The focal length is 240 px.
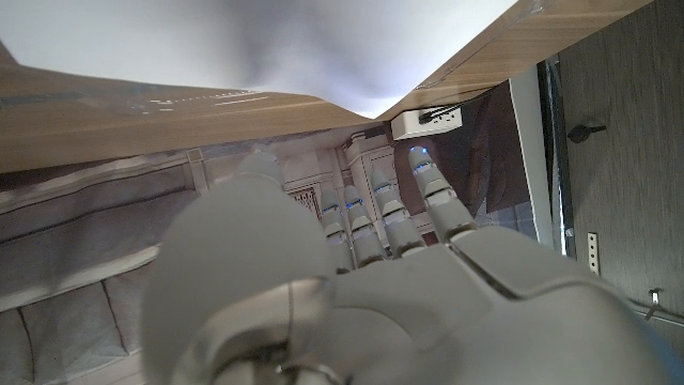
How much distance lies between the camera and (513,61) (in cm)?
35.2

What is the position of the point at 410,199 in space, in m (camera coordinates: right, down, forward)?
(0.182, -0.001, 0.594)

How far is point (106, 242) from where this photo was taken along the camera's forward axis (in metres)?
0.466

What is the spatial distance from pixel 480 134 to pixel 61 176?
94.2 cm

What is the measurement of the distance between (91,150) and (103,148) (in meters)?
0.020

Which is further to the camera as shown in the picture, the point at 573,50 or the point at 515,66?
the point at 573,50

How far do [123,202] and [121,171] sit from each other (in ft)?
0.189

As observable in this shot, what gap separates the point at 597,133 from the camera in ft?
4.206

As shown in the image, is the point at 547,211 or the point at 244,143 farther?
the point at 547,211

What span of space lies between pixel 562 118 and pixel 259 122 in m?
1.843

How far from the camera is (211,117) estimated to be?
0.351m

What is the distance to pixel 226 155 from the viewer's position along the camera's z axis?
51.8 centimetres

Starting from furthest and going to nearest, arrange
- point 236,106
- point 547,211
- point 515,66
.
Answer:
point 547,211
point 515,66
point 236,106

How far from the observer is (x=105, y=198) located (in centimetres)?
47.3

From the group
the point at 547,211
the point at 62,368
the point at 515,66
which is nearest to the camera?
the point at 515,66

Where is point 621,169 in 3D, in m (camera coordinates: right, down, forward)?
(1.439, -0.142, 1.208)

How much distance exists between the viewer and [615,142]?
47.93 inches

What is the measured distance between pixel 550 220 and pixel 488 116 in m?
1.415

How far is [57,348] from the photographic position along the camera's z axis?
456 millimetres

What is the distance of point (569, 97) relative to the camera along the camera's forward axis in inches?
54.64

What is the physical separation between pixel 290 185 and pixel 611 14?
0.525 meters

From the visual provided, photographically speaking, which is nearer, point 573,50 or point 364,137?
point 364,137

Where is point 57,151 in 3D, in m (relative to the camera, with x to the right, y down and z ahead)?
(-0.437, -0.069, 0.370)
